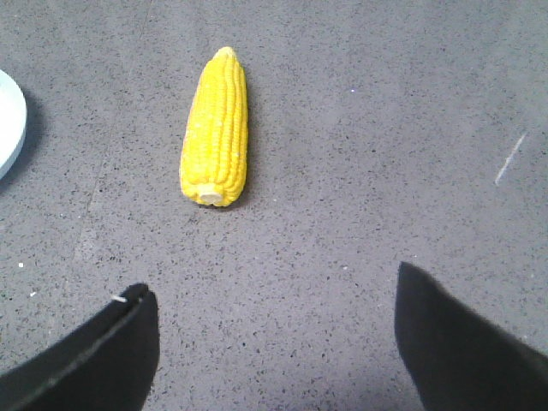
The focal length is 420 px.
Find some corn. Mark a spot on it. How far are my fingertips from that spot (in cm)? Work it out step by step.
Where the fingertips would meet: at (282, 311), depth ≈ 11.7 cm
Corn: at (214, 156), depth ≈ 31.6 cm
Ahead = object depth - fingertip depth = 31.6 - 11.7 = 19.9 cm
Right of the fingertips ≈ -4.6 cm
Down from the fingertips ≈ -6.1 cm
Straight-line distance = √(ahead² + right² + down²) = √(19.9² + (-4.6)² + (-6.1)²) = 21.3 cm
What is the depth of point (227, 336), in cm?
27.8
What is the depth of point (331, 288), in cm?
29.8
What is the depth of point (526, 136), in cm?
38.5
